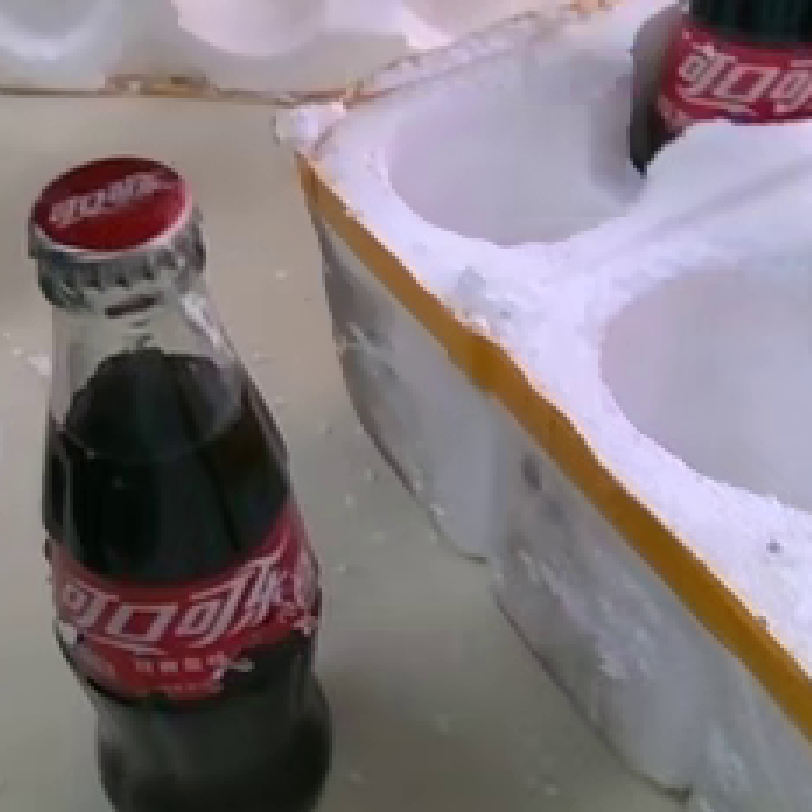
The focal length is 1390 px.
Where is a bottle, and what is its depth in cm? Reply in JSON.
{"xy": [187, 575], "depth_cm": 25.6}
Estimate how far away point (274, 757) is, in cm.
30.1
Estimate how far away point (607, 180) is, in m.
0.386
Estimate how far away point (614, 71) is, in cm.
37.9
